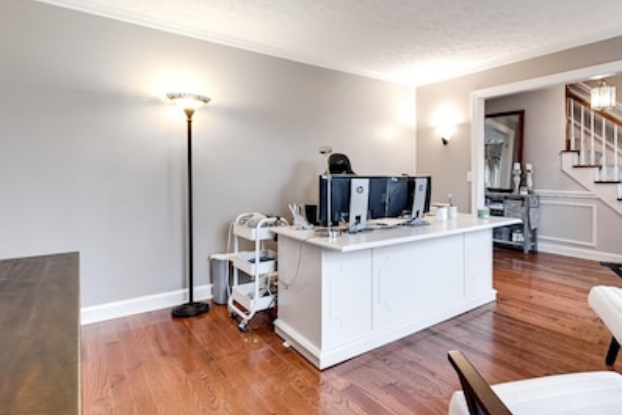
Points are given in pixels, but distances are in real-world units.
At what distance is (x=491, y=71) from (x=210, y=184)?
3321 mm

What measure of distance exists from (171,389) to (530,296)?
2.98m

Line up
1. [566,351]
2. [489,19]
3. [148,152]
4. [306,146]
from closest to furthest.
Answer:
[566,351], [489,19], [148,152], [306,146]

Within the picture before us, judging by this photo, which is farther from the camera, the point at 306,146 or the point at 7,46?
the point at 306,146

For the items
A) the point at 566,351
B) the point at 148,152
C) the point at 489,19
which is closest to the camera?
the point at 566,351

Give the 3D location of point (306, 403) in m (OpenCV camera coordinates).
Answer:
(0.01, 0.99, 2.05)

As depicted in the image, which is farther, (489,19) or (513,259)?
(513,259)

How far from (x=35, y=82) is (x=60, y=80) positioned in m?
0.14

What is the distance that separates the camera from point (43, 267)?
6.07 ft

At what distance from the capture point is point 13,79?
2.91 metres

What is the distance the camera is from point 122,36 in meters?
3.19

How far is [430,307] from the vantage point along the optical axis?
2.80 meters

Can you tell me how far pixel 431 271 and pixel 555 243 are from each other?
10.8ft

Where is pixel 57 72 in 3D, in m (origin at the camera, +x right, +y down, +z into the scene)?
(-1.83, -1.03, 3.03)

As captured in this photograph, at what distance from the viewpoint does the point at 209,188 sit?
11.8 feet

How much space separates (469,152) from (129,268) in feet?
12.2

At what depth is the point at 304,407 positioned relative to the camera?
6.60ft

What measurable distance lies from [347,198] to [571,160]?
391cm

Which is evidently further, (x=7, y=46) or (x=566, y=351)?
(x=7, y=46)

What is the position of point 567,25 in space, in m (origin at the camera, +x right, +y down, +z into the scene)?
(2.27, -1.60, 2.70)

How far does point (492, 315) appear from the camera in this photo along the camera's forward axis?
2908 mm

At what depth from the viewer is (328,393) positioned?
2106 mm

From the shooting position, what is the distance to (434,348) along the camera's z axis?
247 cm
